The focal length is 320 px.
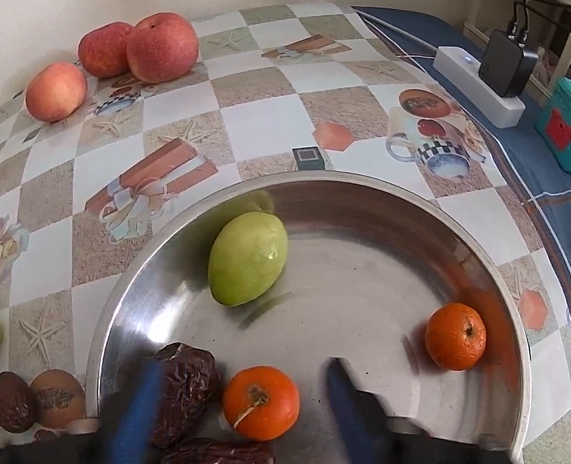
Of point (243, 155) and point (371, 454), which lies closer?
point (371, 454)

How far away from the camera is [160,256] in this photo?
0.157 m

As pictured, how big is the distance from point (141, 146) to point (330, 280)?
6.92 inches

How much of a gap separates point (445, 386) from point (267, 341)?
0.348ft

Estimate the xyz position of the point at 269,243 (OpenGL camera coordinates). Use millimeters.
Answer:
(-8, -6, -157)

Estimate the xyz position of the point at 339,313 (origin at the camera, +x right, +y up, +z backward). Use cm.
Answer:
(3.0, -4.4, -17.1)

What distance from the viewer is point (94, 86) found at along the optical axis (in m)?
0.307

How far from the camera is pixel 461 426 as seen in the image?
134mm

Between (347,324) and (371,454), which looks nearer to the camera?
(371,454)

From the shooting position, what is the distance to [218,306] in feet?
0.562

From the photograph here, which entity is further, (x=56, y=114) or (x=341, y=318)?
(x=56, y=114)

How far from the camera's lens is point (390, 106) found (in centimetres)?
25.0

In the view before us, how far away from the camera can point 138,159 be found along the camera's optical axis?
223 mm

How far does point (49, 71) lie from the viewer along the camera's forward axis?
0.233 metres

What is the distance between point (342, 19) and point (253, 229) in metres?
0.353

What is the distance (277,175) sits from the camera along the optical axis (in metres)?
0.179

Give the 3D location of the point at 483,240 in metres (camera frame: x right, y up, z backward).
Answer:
(0.141, 0.000, -0.196)

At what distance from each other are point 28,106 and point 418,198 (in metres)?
0.365

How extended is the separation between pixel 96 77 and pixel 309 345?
37.1 cm

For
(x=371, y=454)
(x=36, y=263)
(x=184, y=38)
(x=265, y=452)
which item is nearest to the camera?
(x=371, y=454)

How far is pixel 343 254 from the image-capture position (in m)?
0.186

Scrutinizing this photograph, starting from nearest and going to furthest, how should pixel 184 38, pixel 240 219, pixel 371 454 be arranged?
pixel 371 454 < pixel 240 219 < pixel 184 38
